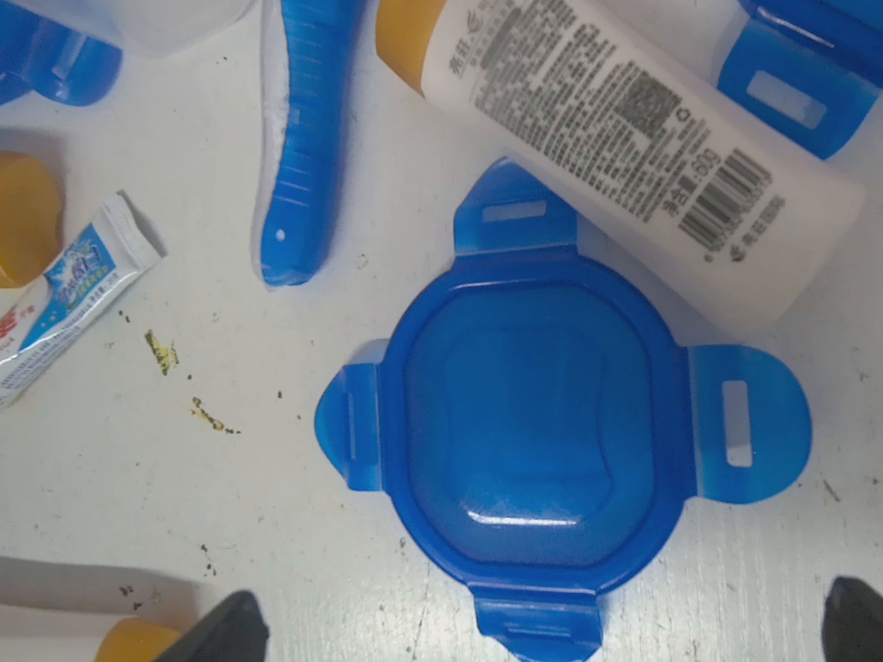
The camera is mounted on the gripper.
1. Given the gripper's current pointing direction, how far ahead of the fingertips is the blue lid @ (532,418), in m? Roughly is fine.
0.05 m
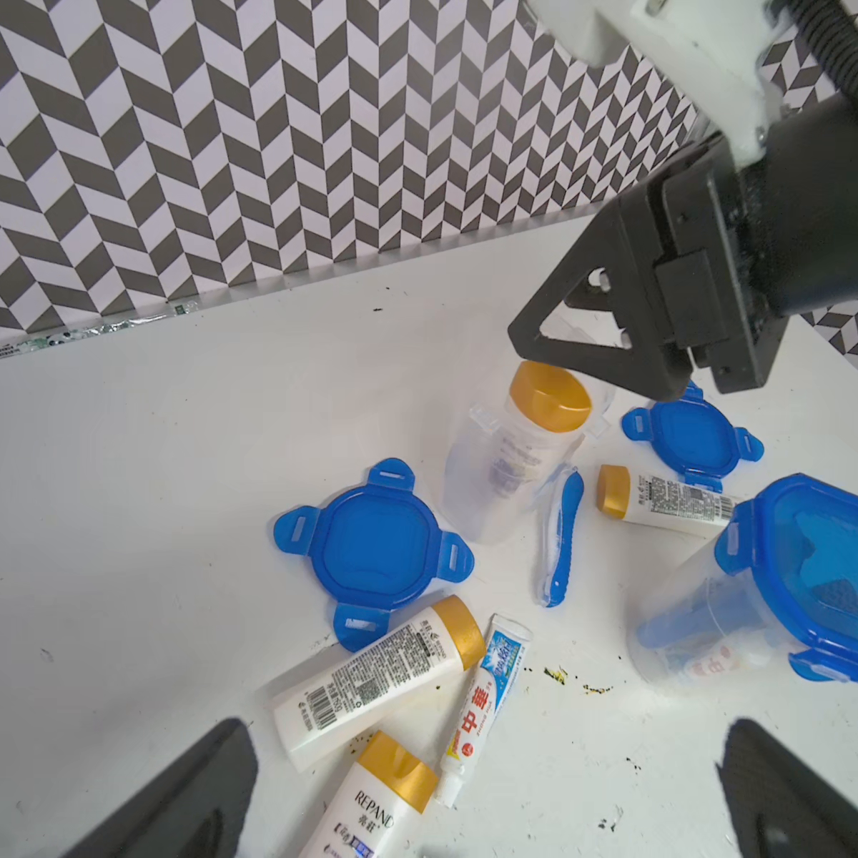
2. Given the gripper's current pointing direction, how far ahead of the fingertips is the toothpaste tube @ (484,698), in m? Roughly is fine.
0.13 m
